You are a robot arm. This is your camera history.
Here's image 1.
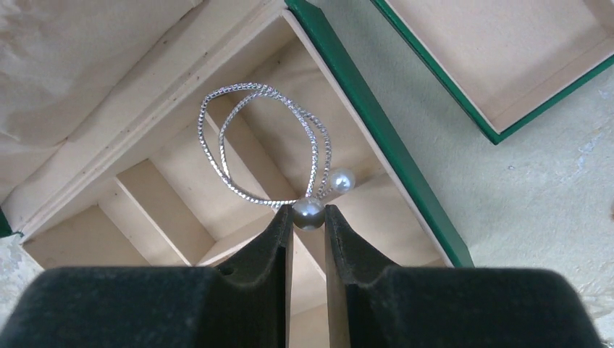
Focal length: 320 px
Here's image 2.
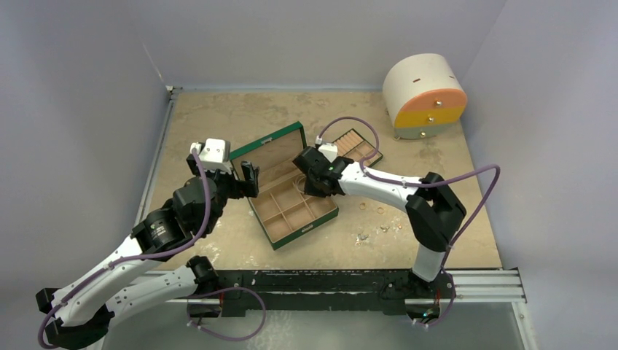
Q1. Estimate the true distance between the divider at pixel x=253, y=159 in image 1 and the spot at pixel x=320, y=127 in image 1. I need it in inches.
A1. about 1.8 in

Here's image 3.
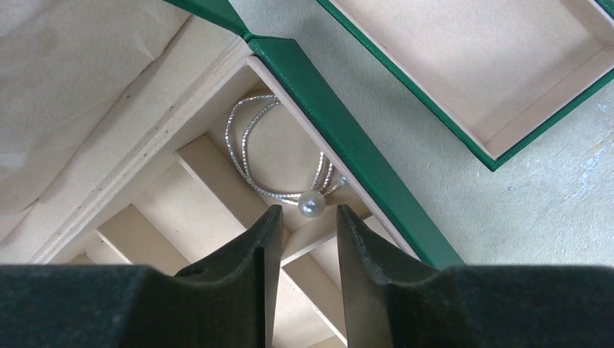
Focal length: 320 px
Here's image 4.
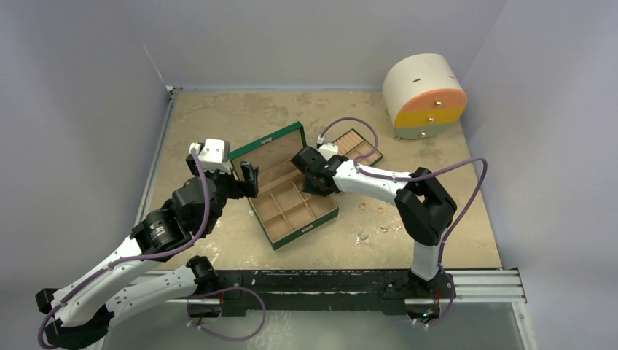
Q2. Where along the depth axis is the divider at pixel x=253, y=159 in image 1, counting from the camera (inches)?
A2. about 7.1 in

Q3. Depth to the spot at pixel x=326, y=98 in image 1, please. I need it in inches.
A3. about 7.0 in

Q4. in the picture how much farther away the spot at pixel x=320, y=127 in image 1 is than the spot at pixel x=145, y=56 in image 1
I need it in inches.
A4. about 1.1 in

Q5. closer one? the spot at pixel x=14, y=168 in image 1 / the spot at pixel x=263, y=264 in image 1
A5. the spot at pixel x=263, y=264 in image 1

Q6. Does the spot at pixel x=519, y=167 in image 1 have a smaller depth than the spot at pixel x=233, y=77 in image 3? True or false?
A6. false

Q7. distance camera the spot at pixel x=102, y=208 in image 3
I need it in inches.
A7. about 5.7 in

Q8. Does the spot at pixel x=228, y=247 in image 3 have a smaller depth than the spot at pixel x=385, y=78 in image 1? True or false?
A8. true

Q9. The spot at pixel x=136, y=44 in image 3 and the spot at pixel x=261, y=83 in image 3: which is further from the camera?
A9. the spot at pixel x=261, y=83 in image 3

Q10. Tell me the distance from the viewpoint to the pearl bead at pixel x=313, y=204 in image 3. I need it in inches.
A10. about 6.8 in

